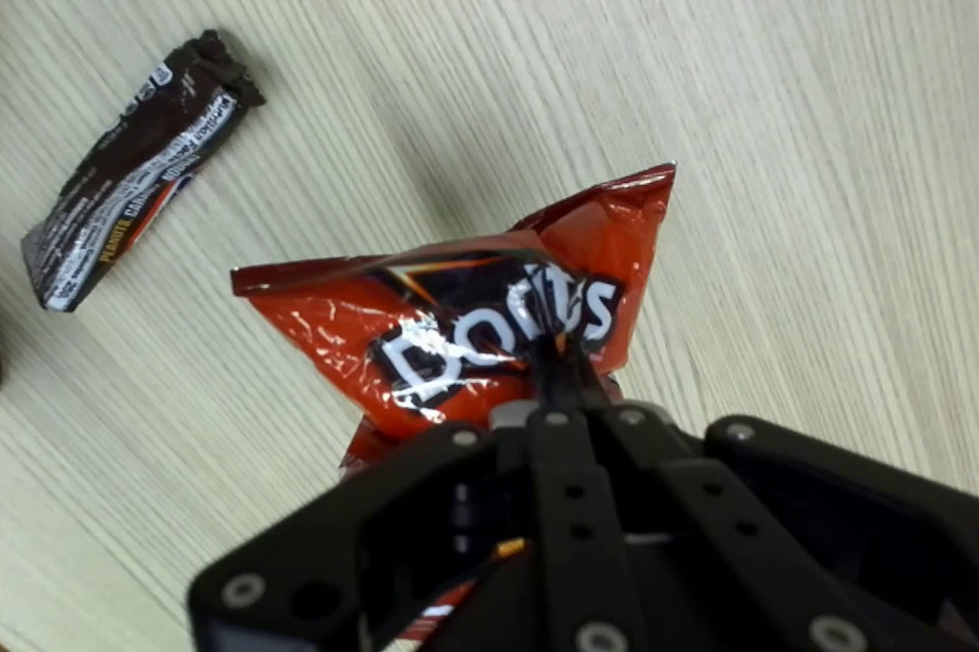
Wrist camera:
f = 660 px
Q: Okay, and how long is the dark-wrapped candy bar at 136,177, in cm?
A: about 11.8 centimetres
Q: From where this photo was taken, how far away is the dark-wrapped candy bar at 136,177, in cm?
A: about 24.6 centimetres
